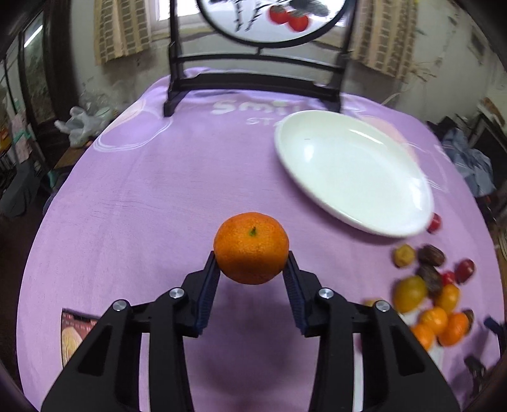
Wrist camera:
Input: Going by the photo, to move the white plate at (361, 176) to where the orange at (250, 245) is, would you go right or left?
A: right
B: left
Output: B
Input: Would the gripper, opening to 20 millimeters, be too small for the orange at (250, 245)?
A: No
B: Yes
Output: B
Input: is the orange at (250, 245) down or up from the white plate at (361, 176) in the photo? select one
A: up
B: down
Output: B
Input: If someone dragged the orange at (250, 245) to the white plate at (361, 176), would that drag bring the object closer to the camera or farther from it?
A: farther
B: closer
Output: A
